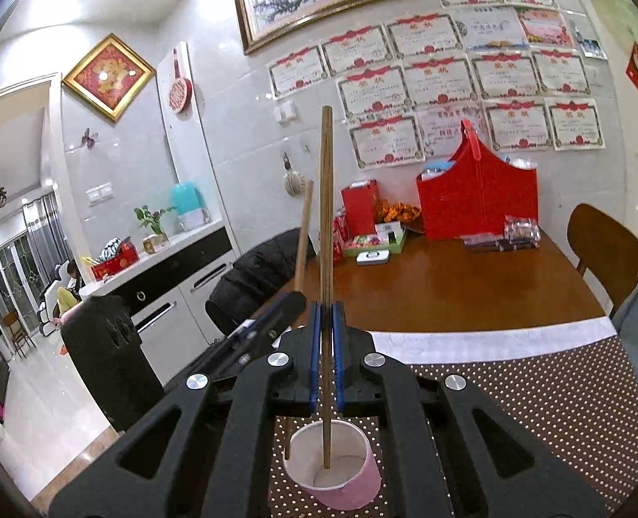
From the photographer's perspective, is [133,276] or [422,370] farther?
[133,276]

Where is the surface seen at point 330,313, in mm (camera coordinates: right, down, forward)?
(5, 24, 116)

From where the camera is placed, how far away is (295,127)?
1032 millimetres

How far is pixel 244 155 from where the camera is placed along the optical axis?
1.209 m

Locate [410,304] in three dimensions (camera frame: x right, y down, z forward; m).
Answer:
(0.195, 0.100, 0.529)

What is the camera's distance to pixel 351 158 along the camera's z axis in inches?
39.19

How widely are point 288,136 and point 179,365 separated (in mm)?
1227

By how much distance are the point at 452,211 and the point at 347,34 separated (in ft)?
2.643

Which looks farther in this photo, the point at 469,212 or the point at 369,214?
the point at 369,214

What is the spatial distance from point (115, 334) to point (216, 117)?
1.401m

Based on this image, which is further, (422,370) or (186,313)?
(186,313)

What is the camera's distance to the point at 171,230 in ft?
4.275

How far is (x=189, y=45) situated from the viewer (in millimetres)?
1021

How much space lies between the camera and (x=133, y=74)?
1.016 m

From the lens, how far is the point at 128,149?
44.26 inches

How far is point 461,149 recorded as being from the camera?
77.7 cm

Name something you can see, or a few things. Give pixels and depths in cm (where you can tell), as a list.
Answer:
- counter [452, 287]: 53.7 cm
- pink cup [345, 486]
- dotted mat [536, 406]

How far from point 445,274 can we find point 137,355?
632 mm
